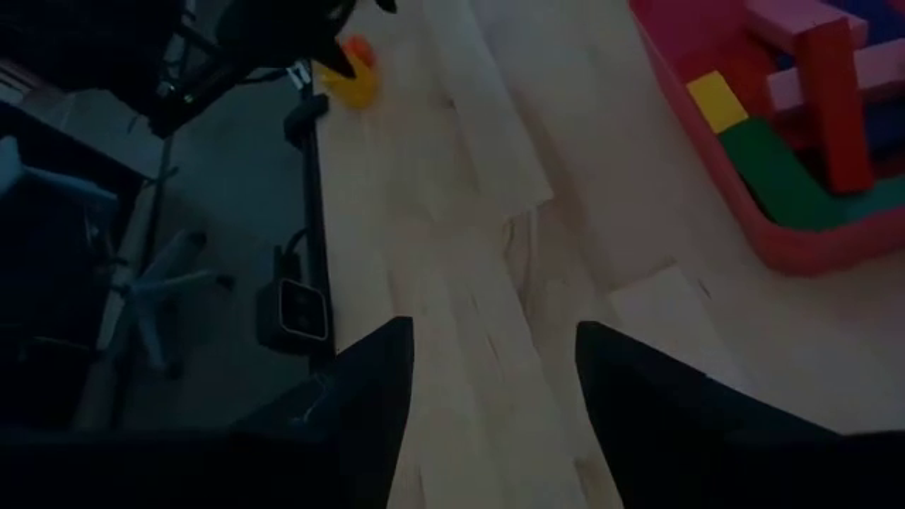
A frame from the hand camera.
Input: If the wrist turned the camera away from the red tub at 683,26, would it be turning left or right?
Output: Left
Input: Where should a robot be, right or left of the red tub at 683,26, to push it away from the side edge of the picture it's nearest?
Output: Right
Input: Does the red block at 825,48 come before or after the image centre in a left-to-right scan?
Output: After
